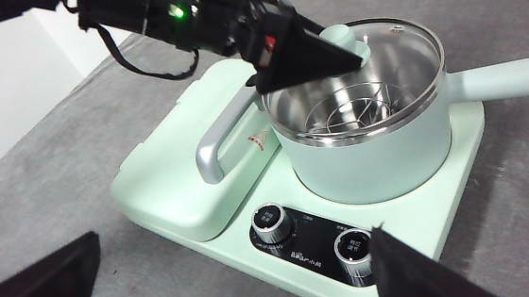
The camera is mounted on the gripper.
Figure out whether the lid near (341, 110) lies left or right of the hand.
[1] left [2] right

[2] right

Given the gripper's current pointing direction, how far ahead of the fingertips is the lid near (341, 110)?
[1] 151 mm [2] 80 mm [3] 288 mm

[3] 288 mm

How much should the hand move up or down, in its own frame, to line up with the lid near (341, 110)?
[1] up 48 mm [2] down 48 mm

[2] down 48 mm

